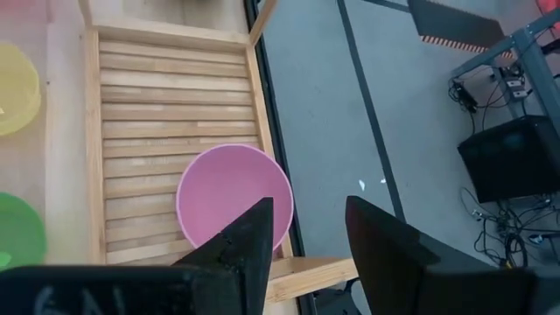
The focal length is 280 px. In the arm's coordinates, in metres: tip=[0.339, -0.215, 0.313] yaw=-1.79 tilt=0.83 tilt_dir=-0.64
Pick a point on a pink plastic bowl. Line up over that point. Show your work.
Pink plastic bowl: at (232, 176)
Where the gripper would land: (192, 253)
Gap right in the picture ≈ 0.040 m
Gap up in the picture ≈ 0.104 m
Picture right, in the arm's axes = (cos(yaw), sin(yaw)) = (cos(-1.79), sin(-1.79)) = (-0.217, -0.976)
Picture up, in the arm's axes = (-sin(yaw), cos(yaw)) = (0.976, -0.217)
Move = gap right × picture right + gap up × picture up = 0.040 × (-0.217, -0.976) + 0.104 × (0.976, -0.217) = (0.093, -0.062) m
Target = tip + move = (0.339, -0.215) + (0.093, -0.062) = (0.432, -0.277) m
Length of the move = √(0.093² + (-0.062)²) = 0.112 m
Lined up to begin with (within 0.02 m)? 0.112 ≥ 0.02, so no
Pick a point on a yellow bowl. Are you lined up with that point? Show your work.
Yellow bowl: at (20, 90)
Where the gripper would land: (192, 253)
Gap right in the picture ≈ -0.232 m
Gap up in the picture ≈ 0.187 m
Picture right, in the arm's axes = (cos(yaw), sin(yaw)) = (cos(-1.79), sin(-1.79)) = (-0.217, -0.976)
Picture up, in the arm's axes = (-sin(yaw), cos(yaw)) = (0.976, -0.217)
Move = gap right × picture right + gap up × picture up = -0.232 × (-0.217, -0.976) + 0.187 × (0.976, -0.217) = (0.233, 0.186) m
Target = tip + move = (0.339, -0.215) + (0.233, 0.186) = (0.572, -0.029) m
Length of the move = √(0.233² + 0.186²) = 0.298 m
Lined up (within 0.02 m)? 0.298 ≥ 0.02, so no
